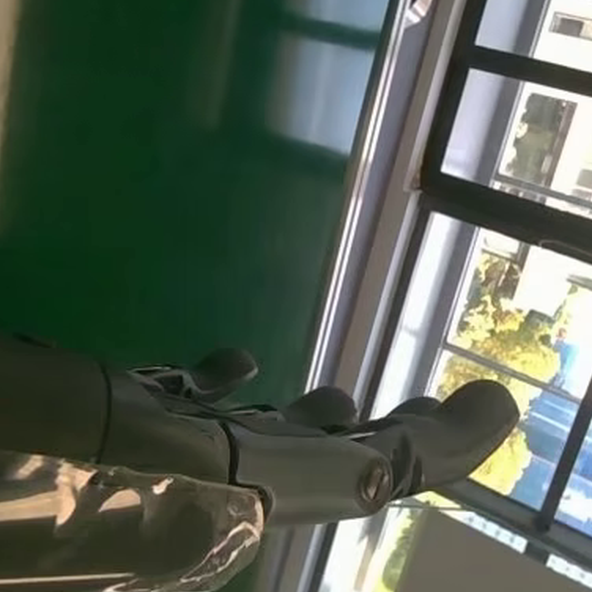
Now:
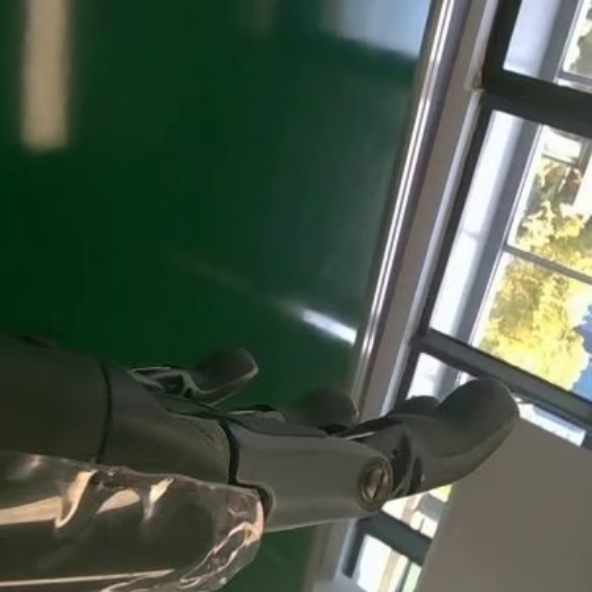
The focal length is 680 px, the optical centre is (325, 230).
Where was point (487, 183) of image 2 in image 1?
[427, 279]
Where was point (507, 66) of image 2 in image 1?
[445, 169]
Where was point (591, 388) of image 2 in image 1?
[532, 489]
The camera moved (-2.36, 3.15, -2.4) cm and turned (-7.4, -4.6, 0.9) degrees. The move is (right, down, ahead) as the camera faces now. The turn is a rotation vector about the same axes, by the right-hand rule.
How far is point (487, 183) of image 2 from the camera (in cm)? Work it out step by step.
Same point in image 1: (427, 279)
Lens distortion: small
Corrected for the turn = (427, 279) rotated by (7.4, 4.6, -0.9) degrees = (484, 189)
Disparity in y = 189 − 183 = 6 px, too small to triangulate
Estimated depth ≈ 362.1 cm
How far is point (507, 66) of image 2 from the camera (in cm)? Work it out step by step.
Same point in image 1: (445, 169)
Lens distortion: small
Corrected for the turn = (445, 169) rotated by (7.4, 4.6, -0.9) degrees = (504, 75)
Disparity in y = 75 − 66 = 9 px, too small to triangulate
Estimated depth ≈ 334.9 cm
